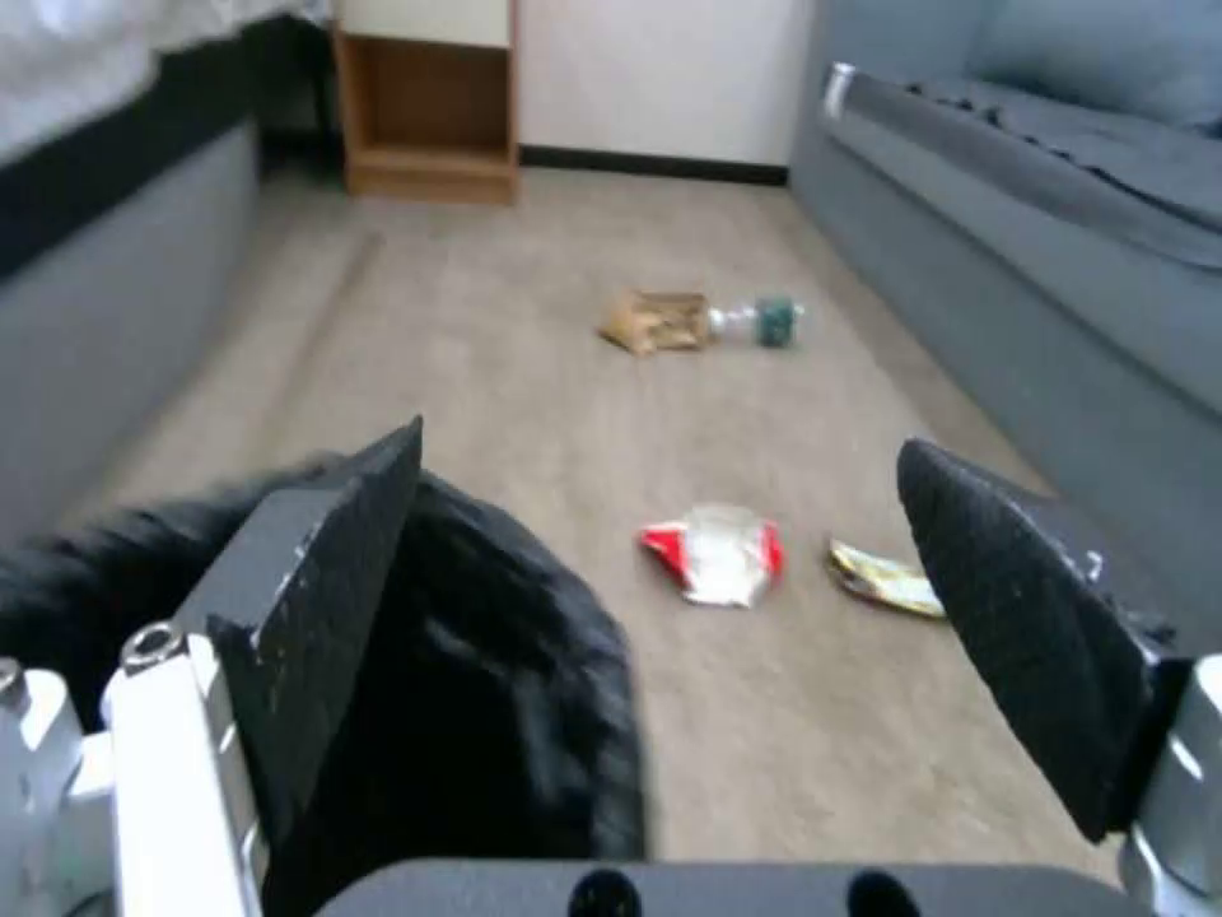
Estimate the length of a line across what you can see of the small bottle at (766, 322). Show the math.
Physical size ≈ 15.5 cm
Opposite edges: (710, 322), (798, 322)
Apparent size = 798 - 710 = 88 px
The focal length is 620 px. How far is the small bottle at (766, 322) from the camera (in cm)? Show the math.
Distance = focal length · physical size / apparent size = 620 · 15.5 / 88 = 109.2 cm
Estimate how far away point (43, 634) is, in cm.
24.2
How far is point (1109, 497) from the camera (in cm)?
78.9
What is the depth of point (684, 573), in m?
0.661
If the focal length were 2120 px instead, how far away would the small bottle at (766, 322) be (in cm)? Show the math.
Distance = focal length · physical size / apparent size = 2120 · 15.5 / 88 = 373.4 cm
